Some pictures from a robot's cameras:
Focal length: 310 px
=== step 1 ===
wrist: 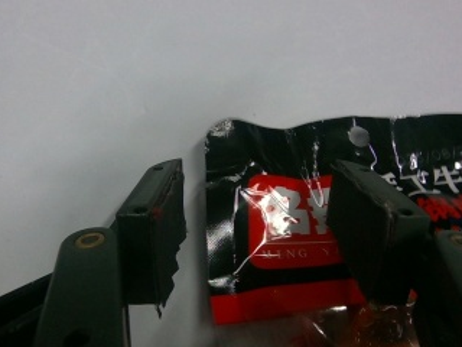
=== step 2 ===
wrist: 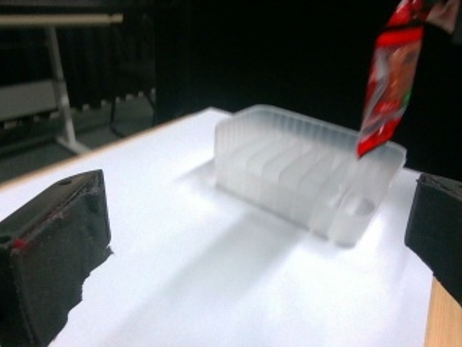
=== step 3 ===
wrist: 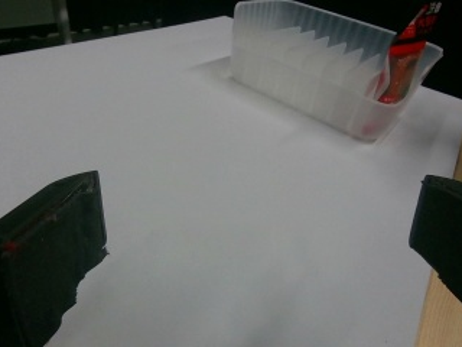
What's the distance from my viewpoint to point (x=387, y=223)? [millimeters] 259 millimeters
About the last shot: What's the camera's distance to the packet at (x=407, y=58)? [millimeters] 324 millimeters
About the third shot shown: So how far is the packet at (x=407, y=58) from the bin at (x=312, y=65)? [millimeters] 96 millimeters
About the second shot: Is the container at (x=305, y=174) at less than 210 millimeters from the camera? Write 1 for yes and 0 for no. 0
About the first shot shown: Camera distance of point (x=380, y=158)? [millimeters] 104 millimeters
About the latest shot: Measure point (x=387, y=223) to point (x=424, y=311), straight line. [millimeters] 73 millimeters
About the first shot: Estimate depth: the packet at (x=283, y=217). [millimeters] 98 millimeters
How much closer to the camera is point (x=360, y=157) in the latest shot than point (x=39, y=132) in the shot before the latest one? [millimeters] 1642 millimeters
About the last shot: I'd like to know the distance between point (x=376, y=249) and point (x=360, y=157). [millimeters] 126 millimeters
